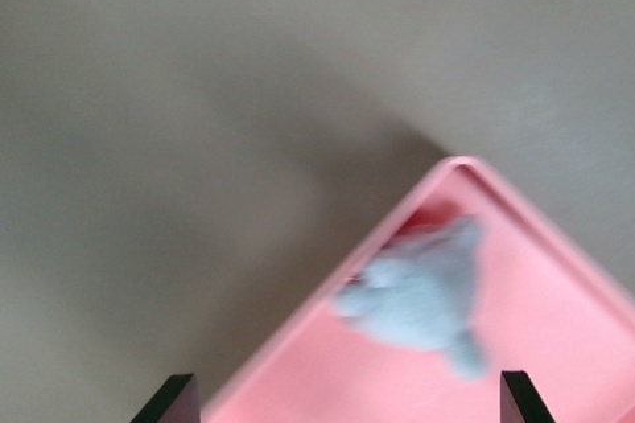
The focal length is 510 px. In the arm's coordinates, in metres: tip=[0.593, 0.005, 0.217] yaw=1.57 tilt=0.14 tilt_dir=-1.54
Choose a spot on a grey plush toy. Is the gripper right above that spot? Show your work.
Grey plush toy: at (411, 299)
Spot straight below the gripper: (394, 272)
Offset right in the picture ≈ 0.008 m
Offset up in the picture ≈ -0.019 m
Picture right, in the arm's axes = (cos(yaw), sin(yaw)) = (cos(1.57), sin(1.57)) = (0.001, 1.000)
Picture up, in the arm's axes = (-sin(yaw), cos(yaw)) = (-1.000, 0.001)
Move = offset right × picture right + offset up × picture up = 0.008 × (0.001, 1.000) + (-0.019) × (-1.000, 0.001) = (0.019, 0.008) m
Target = tip + move = (0.593, 0.005) + (0.019, 0.008) = (0.612, 0.013) m
Length of the move = √(0.019² + 0.008²) = 0.021 m
Lined up (within 0.02 m)? 0.021 ≥ 0.02, so no
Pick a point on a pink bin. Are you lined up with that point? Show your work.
Pink bin: at (334, 421)
Spot straight below the gripper: (394, 272)
Offset right in the picture ≈ -0.060 m
Offset up in the picture ≈ -0.147 m
Picture right, in the arm's axes = (cos(yaw), sin(yaw)) = (cos(1.57), sin(1.57)) = (0.001, 1.000)
Picture up, in the arm's axes = (-sin(yaw), cos(yaw)) = (-1.000, 0.001)
Move = offset right × picture right + offset up × picture up = -0.060 × (0.001, 1.000) + (-0.147) × (-1.000, 0.001) = (0.147, -0.060) m
Target = tip + move = (0.593, 0.005) + (0.147, -0.060) = (0.740, -0.055) m
Length of the move = √(0.147² + (-0.060)²) = 0.159 m
Lined up (within 0.02 m)? 0.159 ≥ 0.02, so no
